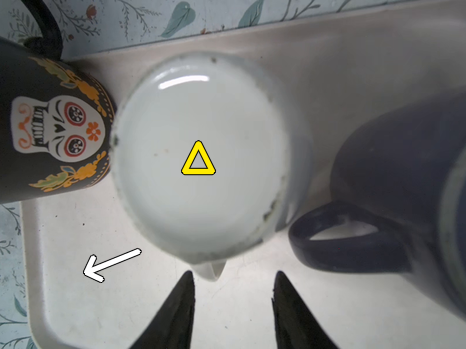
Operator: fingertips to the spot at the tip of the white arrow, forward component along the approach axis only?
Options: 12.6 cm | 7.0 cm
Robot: 7.0 cm
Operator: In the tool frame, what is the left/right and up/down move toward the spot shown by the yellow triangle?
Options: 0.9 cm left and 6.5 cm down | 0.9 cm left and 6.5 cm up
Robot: 0.9 cm left and 6.5 cm up
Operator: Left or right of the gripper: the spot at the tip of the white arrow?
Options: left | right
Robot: left
